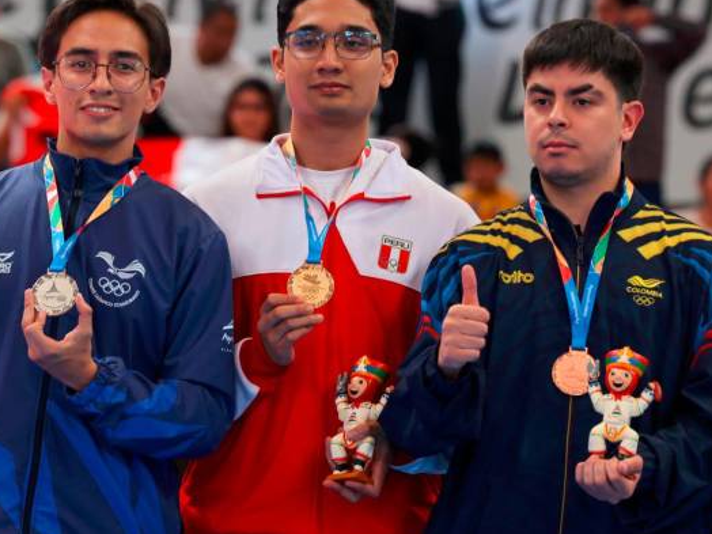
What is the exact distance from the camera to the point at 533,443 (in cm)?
740

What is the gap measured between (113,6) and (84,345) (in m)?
1.31

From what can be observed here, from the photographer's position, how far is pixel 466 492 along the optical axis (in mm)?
7505

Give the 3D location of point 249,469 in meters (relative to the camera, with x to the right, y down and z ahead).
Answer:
(-0.28, 0.53, 7.95)

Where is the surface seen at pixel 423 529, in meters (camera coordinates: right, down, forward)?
(0.18, 0.69, 8.00)

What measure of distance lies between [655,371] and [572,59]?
916mm

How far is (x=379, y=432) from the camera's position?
25.3 ft

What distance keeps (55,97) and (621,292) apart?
62.1 inches

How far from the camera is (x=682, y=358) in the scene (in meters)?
7.50

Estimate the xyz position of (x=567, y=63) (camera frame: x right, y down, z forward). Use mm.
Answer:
(549, -530, 7891)

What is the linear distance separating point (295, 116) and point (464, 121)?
1680 centimetres

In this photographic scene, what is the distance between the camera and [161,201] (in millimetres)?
7824

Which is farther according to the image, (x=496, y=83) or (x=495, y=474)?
(x=496, y=83)

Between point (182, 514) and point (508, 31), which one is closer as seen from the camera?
point (182, 514)

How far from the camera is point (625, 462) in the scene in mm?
6907

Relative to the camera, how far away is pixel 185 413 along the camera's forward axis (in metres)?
7.30

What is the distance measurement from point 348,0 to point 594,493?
6.41 feet

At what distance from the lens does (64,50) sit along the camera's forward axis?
7.88 metres

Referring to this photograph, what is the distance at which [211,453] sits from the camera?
780 centimetres

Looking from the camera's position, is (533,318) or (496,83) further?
(496,83)

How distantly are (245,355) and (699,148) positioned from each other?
1672cm
